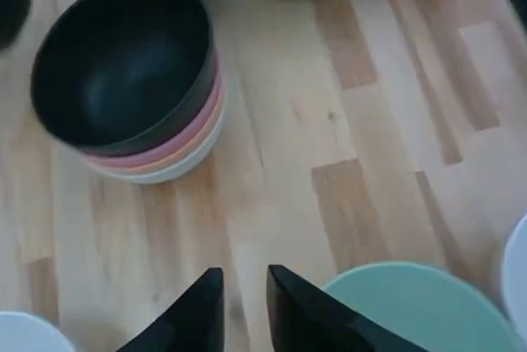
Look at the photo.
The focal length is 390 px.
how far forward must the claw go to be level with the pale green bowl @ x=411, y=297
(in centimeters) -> 14.2 cm
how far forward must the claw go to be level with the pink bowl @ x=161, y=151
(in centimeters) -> 19.2 cm
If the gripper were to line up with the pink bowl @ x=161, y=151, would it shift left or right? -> left
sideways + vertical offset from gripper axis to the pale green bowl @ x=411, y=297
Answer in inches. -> right: 5.3 in / down: 3.6 in
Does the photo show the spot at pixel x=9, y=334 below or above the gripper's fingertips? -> below
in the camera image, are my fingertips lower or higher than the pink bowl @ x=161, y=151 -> lower
